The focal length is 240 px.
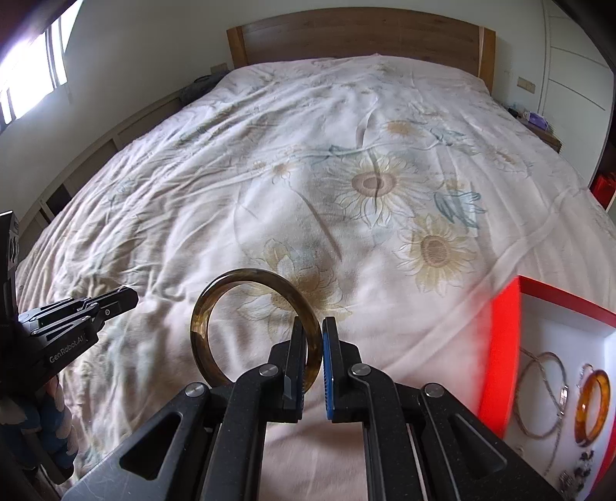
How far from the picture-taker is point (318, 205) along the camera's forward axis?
22.7 cm

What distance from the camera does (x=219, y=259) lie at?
206 mm

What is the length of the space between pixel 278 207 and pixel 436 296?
16.5 cm

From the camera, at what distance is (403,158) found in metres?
0.282

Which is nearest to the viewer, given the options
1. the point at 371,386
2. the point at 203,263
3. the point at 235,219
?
the point at 371,386

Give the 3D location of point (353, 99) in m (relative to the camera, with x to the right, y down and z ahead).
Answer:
(0.104, -0.425, 0.508)

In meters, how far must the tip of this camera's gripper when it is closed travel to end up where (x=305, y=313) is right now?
0.020

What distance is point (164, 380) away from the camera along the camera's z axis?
0.144 metres

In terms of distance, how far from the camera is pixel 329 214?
223 mm

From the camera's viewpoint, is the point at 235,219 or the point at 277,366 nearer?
the point at 277,366

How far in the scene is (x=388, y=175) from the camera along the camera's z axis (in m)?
0.257

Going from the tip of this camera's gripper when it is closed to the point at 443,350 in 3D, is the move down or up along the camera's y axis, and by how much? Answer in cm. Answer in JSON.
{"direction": "down", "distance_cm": 2.3}

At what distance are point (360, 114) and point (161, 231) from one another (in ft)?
1.398

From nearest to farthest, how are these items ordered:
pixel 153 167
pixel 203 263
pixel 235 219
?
pixel 203 263 < pixel 235 219 < pixel 153 167

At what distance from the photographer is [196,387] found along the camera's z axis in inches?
2.57

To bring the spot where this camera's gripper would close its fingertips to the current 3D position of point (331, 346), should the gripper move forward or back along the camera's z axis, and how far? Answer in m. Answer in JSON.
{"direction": "back", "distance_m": 0.036}

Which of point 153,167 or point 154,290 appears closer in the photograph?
point 154,290

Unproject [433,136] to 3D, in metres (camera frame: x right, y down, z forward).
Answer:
(0.210, -0.221, 0.338)

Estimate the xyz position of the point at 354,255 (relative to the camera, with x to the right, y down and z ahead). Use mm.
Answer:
(34, -6, 197)

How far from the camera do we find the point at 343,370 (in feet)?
0.263

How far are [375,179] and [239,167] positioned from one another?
188 millimetres

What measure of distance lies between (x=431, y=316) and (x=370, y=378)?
0.101 m

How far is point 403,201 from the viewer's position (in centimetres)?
22.3

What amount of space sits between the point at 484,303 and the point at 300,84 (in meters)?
0.901

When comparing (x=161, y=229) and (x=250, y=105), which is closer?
(x=161, y=229)

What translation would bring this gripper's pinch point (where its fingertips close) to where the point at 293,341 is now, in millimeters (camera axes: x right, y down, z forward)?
(-10, -3, -31)

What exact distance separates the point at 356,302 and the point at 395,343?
43 millimetres
